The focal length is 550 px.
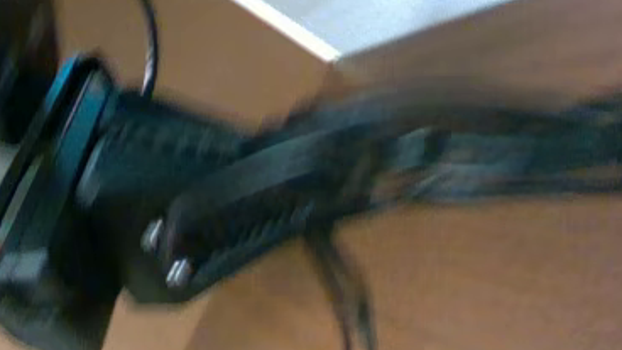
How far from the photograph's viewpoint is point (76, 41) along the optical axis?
0.833 metres

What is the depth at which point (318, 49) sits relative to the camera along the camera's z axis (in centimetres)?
101.5

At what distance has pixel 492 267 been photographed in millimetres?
485

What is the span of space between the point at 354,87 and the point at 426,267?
43.2 centimetres

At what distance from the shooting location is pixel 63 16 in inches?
32.42

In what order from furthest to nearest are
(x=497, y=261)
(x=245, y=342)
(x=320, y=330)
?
(x=245, y=342), (x=320, y=330), (x=497, y=261)

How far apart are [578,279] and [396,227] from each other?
22.9cm

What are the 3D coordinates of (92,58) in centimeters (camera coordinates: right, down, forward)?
(-8.2, -4.4, 19.7)

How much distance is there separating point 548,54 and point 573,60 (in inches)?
1.33

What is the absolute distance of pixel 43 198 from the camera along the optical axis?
0.143m

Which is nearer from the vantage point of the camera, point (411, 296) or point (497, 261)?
point (497, 261)

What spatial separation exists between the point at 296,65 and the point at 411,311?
58.6 centimetres

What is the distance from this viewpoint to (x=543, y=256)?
1.475 ft

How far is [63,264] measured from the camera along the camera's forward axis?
0.136m

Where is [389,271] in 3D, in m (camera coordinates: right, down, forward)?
(0.080, 0.102, 0.595)

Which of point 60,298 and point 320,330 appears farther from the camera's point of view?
point 320,330

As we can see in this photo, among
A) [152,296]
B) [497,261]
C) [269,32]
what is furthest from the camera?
[269,32]

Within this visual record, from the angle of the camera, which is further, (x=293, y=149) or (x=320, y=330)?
(x=320, y=330)

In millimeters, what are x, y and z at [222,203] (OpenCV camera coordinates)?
(-26, 8, 159)

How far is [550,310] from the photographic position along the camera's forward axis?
1.382ft

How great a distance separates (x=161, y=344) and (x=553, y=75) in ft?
2.332

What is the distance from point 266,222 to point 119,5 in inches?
31.51

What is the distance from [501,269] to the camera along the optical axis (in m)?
0.475
